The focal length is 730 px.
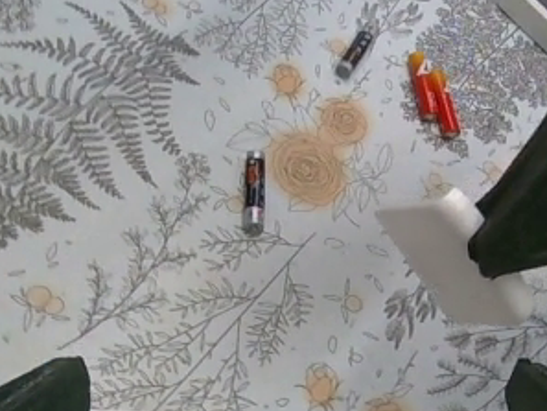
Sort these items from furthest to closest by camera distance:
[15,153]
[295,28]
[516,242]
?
[295,28], [15,153], [516,242]

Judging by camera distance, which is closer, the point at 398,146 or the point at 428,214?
the point at 428,214

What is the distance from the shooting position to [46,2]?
0.384 metres

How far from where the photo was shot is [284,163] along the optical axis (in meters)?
0.386

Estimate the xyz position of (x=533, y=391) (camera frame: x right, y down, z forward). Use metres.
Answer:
(0.049, 0.035, 0.130)

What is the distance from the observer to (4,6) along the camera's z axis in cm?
37.6

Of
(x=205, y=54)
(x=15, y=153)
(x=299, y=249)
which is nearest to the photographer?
(x=15, y=153)

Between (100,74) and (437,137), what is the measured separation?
19.3 cm

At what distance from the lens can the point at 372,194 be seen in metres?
0.395

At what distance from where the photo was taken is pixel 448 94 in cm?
43.5

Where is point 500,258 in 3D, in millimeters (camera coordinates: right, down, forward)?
(62, 15, 196)

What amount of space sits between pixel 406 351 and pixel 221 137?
144 millimetres

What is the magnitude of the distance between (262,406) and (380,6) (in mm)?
266

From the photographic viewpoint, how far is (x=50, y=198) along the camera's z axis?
0.336 m

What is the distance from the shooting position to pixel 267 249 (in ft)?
1.179

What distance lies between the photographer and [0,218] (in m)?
0.325

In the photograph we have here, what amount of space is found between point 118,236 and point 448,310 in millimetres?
170

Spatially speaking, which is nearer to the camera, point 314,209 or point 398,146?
point 314,209

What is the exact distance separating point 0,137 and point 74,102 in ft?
0.131

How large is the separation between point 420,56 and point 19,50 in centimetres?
22.7

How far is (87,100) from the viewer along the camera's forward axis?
1.201 feet

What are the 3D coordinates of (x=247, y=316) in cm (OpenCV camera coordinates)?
(-1.2, 5.2, 34.0)
